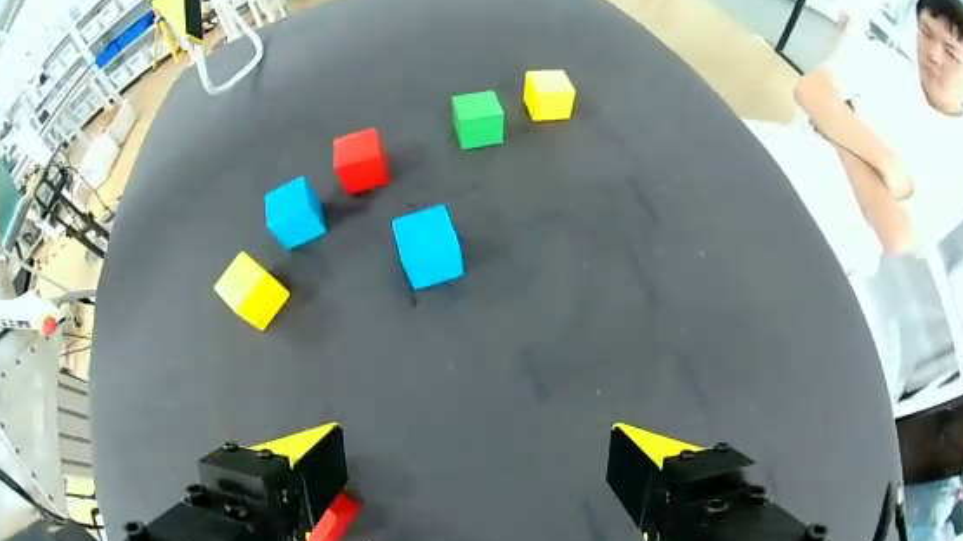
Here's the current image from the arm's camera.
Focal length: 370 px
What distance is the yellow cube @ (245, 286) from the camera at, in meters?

0.172 m

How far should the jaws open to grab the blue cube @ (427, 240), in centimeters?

3.0 cm

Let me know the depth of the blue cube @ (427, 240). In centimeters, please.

18.2 cm

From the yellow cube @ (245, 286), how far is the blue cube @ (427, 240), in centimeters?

10.8 cm

